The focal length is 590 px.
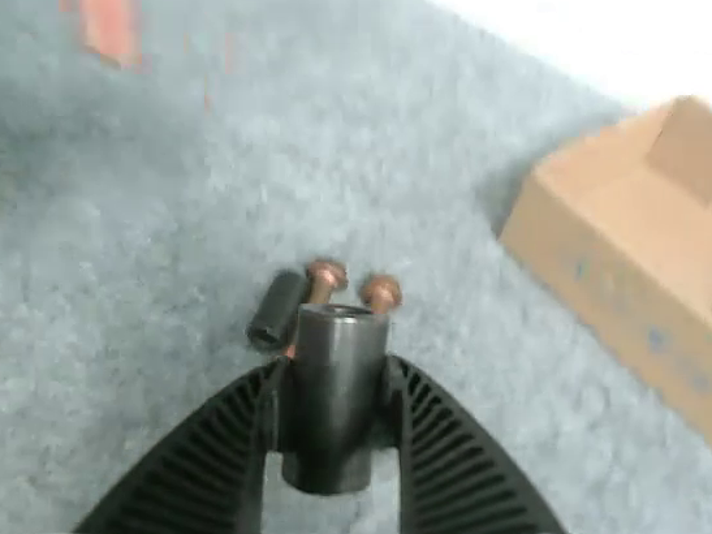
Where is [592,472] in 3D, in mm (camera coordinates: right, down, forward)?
(96, 83, 239)

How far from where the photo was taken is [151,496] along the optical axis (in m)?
0.08

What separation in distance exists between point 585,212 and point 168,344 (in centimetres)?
19.1

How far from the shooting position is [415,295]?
0.927 ft

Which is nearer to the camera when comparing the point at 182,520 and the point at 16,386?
the point at 182,520

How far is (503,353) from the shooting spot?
269 millimetres

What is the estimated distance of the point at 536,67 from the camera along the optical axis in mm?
433

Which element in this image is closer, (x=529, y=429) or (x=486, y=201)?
(x=529, y=429)

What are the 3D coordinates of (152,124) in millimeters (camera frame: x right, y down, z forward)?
(-112, -79, 327)

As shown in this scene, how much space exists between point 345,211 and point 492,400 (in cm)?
12.2

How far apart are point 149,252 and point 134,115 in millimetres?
99

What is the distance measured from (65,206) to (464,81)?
0.871 ft

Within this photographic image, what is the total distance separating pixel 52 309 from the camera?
0.812 ft

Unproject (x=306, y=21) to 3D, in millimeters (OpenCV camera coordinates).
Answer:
(-35, -176, 421)

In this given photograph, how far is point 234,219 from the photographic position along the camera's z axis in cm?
29.4

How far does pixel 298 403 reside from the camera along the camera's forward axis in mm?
116

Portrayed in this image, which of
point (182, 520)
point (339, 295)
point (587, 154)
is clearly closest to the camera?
point (182, 520)

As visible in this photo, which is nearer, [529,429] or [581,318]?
[529,429]

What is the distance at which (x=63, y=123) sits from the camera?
0.32 meters

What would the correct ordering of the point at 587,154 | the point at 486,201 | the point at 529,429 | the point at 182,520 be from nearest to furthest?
the point at 182,520
the point at 529,429
the point at 587,154
the point at 486,201

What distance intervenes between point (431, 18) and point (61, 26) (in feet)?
0.85

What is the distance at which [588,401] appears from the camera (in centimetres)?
26.1

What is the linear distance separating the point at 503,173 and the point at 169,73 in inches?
8.30
